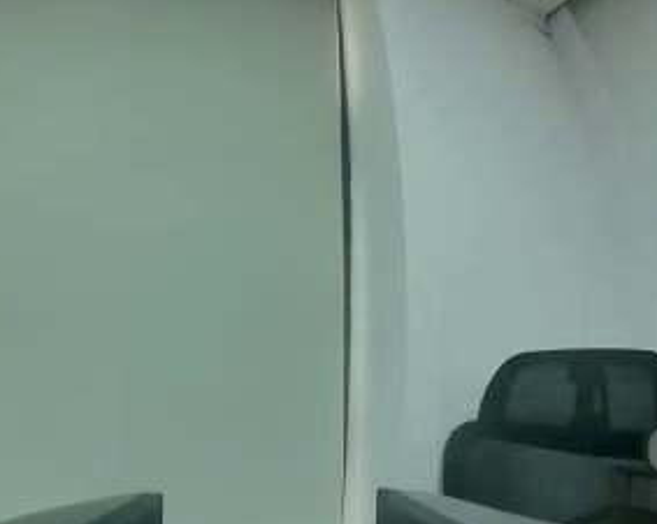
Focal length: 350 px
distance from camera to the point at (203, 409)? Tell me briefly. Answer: Somewhere near 72.9 cm.
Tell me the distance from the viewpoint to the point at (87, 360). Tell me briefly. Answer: About 65.9 cm from the camera.
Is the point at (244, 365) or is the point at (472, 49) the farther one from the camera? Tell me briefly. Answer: The point at (472, 49).
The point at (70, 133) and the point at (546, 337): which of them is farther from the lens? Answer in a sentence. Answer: I'd go with the point at (546, 337).
